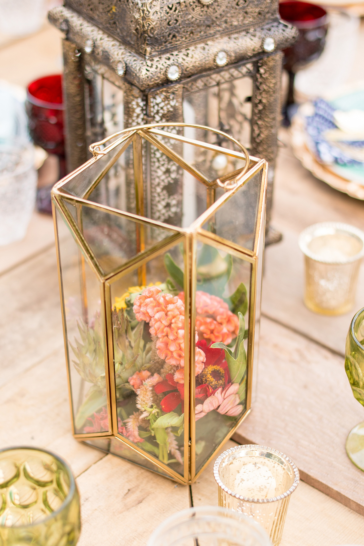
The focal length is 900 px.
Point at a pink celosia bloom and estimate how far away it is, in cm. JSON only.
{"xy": [167, 327], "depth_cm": 59.9}
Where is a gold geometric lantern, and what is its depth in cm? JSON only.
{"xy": [161, 297], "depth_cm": 60.3}
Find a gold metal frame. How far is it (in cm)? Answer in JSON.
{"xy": [155, 251], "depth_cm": 55.8}
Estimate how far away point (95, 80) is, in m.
0.772
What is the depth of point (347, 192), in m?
0.900
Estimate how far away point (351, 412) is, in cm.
69.4
